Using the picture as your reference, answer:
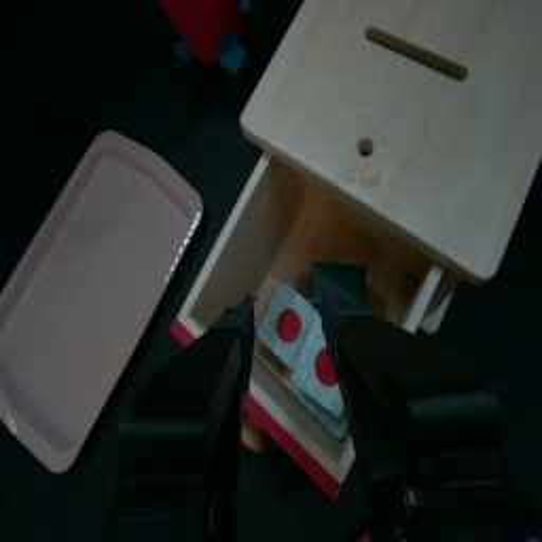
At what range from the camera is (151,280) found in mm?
312

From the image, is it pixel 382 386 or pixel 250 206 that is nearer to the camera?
pixel 382 386

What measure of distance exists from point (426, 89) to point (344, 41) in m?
0.06

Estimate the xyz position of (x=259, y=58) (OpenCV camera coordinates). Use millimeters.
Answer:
(-15, -176, 367)

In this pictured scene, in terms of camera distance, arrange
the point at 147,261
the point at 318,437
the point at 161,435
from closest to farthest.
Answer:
the point at 161,435 < the point at 318,437 < the point at 147,261

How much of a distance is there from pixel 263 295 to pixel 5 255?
0.31 m

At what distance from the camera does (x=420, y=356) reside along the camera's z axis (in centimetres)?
9.0

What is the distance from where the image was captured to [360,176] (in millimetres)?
183

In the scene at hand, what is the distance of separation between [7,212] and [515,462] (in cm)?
53.1

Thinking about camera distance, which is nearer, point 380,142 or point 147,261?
point 380,142

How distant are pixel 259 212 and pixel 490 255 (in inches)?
5.31

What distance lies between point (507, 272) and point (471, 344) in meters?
0.05

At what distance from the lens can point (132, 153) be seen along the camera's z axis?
0.35 metres

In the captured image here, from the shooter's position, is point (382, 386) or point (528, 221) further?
point (528, 221)

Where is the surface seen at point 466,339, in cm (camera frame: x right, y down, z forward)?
(14.9, 4.1, 25.3)

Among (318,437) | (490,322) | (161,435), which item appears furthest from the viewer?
(490,322)

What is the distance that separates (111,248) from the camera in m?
0.34

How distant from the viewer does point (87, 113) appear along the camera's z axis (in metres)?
0.40

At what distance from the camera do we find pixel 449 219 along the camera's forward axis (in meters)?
0.17

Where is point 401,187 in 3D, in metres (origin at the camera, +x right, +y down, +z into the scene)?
(0.069, -0.033, 0.177)

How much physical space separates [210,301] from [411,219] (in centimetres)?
12.8

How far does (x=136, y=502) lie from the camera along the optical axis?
0.07m

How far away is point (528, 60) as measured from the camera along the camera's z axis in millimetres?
180
